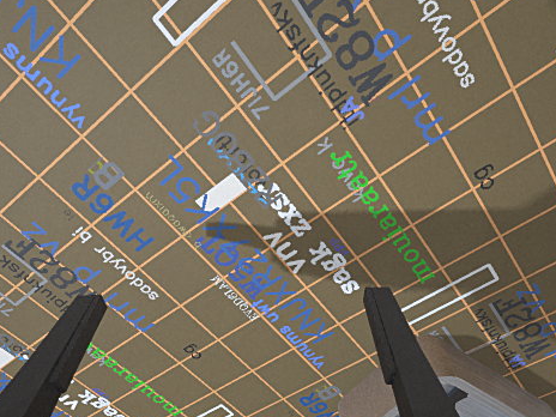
Given 8 cm, is the tray @ (465, 374) nearer the camera than that?
no
Find the distance between the point at (496, 108) and the camera.
12.0 cm
Is the point at (119, 369) more remote from the camera than the point at (408, 26)?
yes
what depth is the point at (283, 113) at
12.2 cm
how far is the point at (501, 221) from the point at (137, 127) in real life
14.7 cm
From the camera, how far is the point at (246, 397)?
18.6 cm
